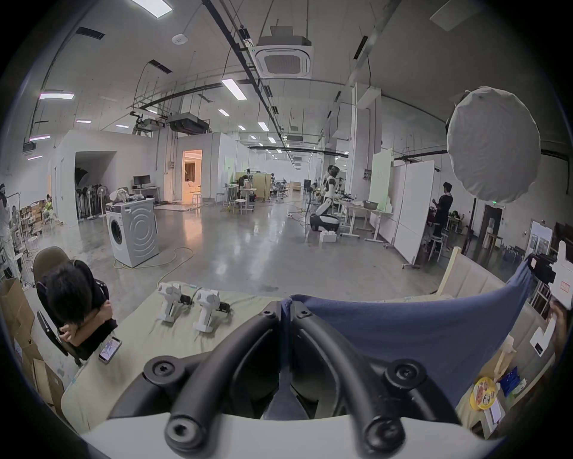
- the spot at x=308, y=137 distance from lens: 6814 millimetres.
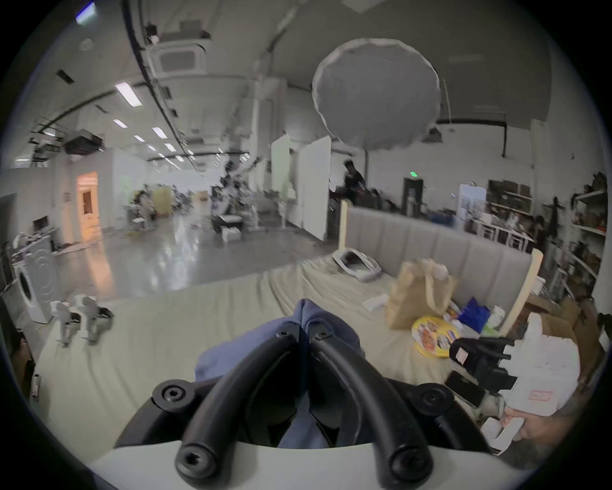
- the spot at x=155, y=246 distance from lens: 2824 millimetres.
